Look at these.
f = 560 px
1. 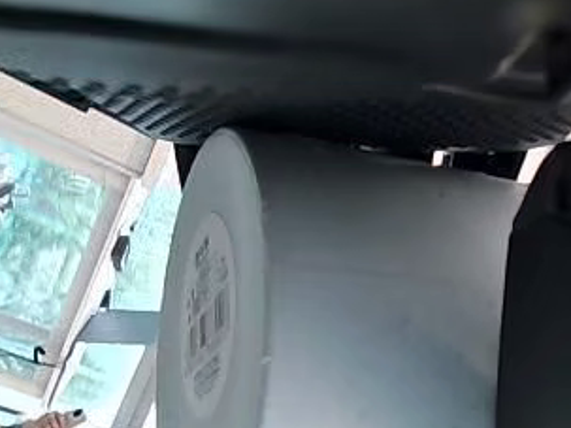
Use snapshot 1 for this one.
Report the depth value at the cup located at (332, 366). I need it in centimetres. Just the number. 6.2
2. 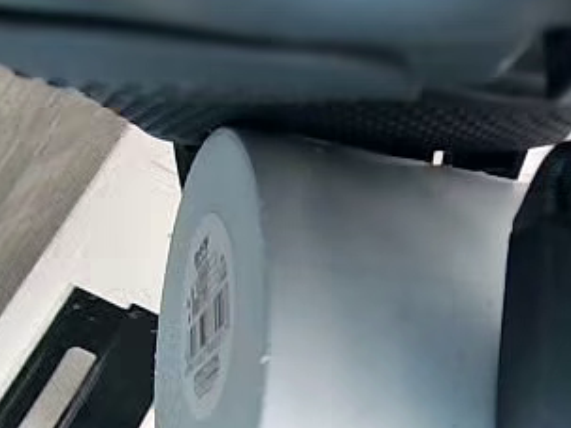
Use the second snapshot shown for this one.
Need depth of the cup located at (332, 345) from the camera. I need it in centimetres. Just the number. 6.3
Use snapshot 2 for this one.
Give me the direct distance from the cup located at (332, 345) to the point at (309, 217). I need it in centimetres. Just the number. 1.7
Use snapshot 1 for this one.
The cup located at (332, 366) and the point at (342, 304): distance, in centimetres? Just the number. 0.7
